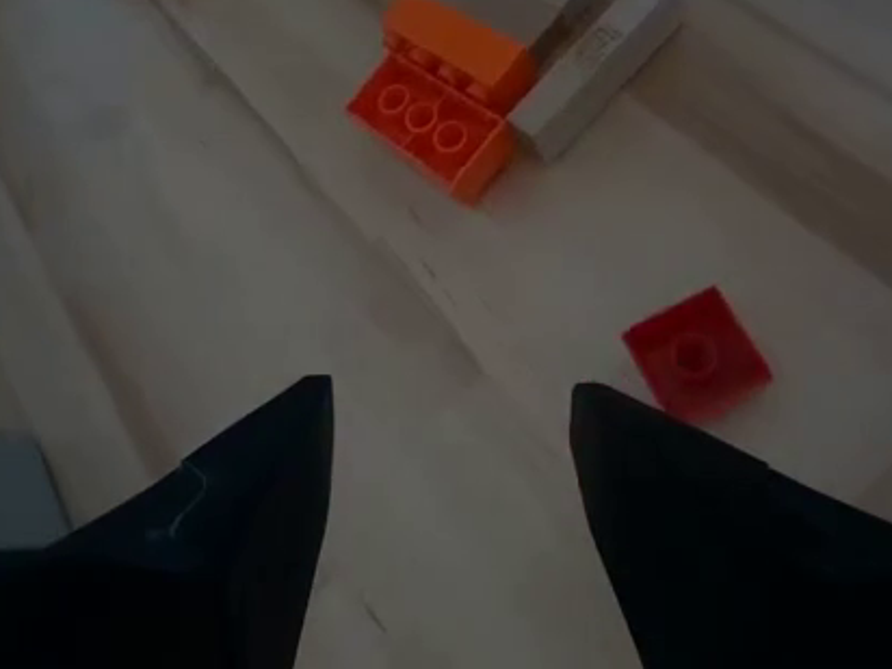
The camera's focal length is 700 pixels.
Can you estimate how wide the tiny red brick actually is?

about 3 centimeters

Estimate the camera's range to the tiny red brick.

about 21 centimeters

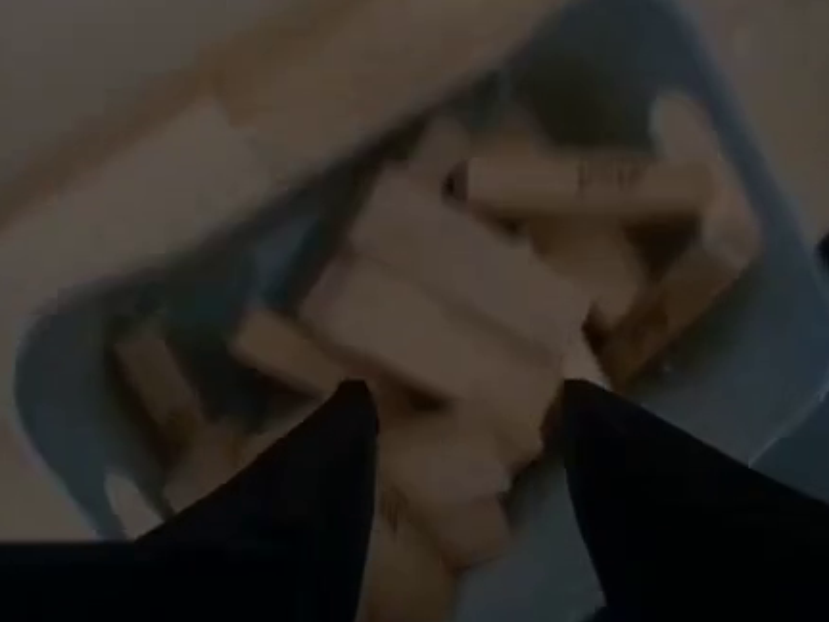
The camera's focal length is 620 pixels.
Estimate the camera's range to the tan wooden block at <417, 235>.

about 17 centimeters

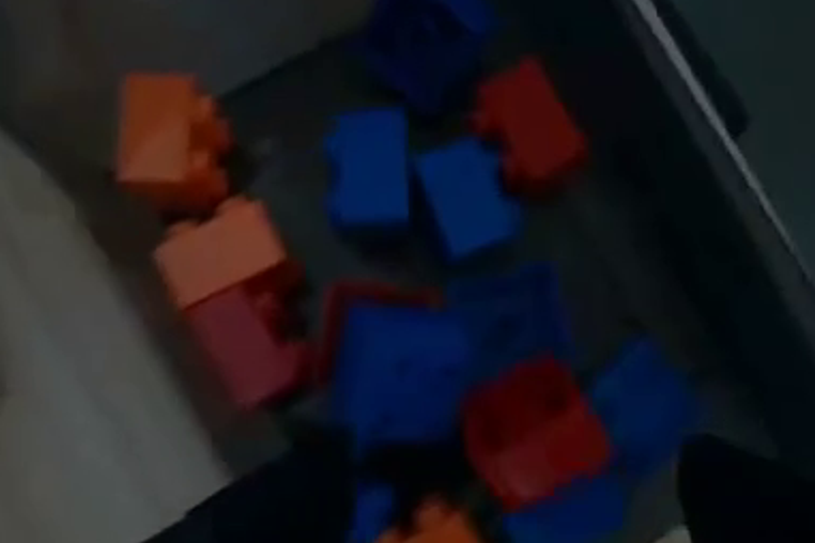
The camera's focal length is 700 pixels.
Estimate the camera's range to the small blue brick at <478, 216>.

about 20 centimeters

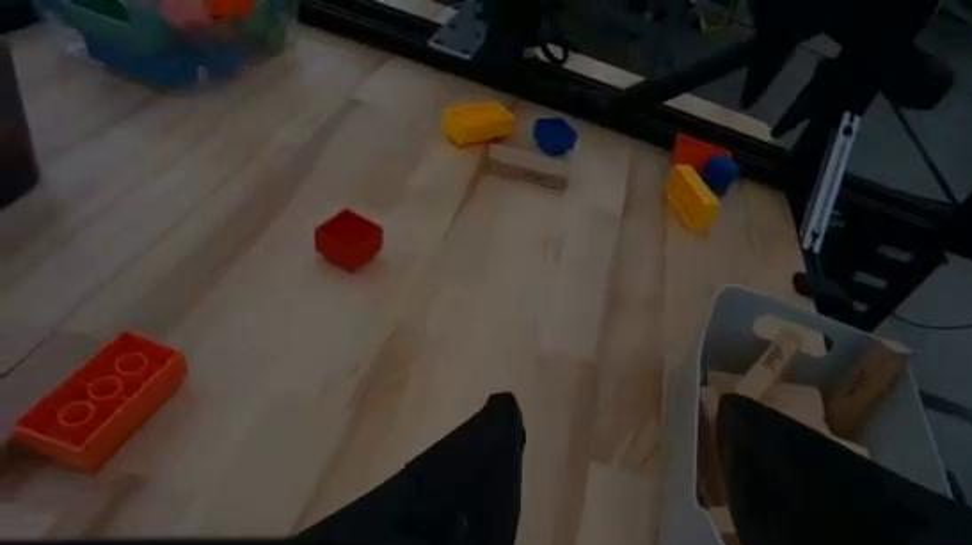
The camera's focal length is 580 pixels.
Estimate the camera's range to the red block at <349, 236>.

about 39 centimeters

